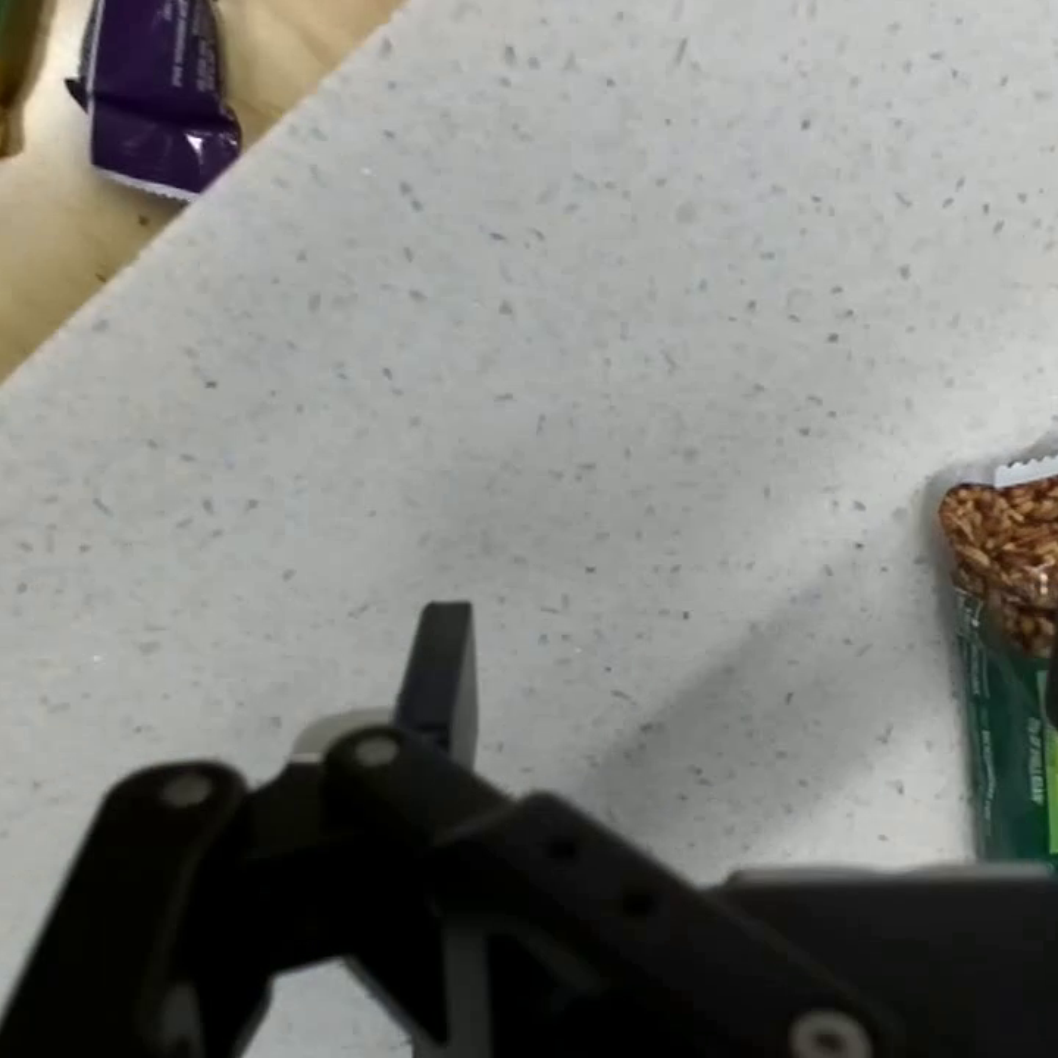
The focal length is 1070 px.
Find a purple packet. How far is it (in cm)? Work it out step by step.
Position in the image: (144, 85)
Opposite edges: (88, 111), (221, 82)
Span in pixels = sqrt((221 - 88)^2 + (111 - 82)^2) = 136 px
Physical span ≈ 3.7 cm
Depth = focal length * physical span / span in pixels = 1070 * 3.7 / 136 = 29.1 cm
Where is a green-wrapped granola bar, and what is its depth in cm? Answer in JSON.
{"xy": [1045, 526], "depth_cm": 22.8}
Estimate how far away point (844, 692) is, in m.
0.253
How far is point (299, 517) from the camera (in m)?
0.214
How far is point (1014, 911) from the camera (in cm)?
9.0
